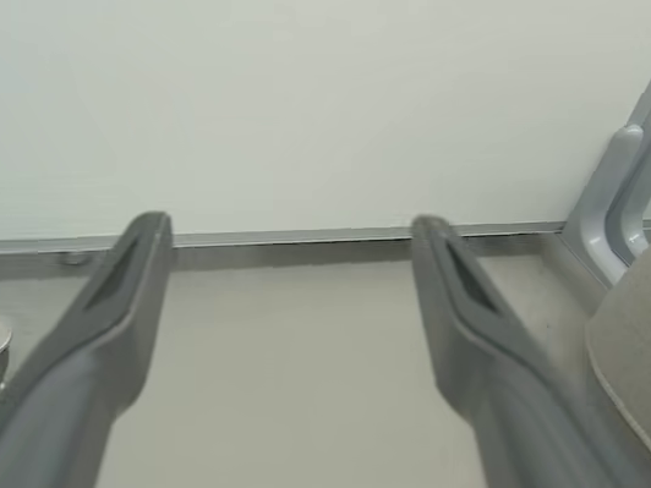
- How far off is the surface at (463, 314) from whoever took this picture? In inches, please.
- 3.3 in
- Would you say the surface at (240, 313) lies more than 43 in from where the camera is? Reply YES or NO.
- NO
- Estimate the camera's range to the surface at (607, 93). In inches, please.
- 28.4 in
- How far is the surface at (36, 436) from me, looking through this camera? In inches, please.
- 2.5 in
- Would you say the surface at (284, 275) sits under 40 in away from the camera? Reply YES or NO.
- YES
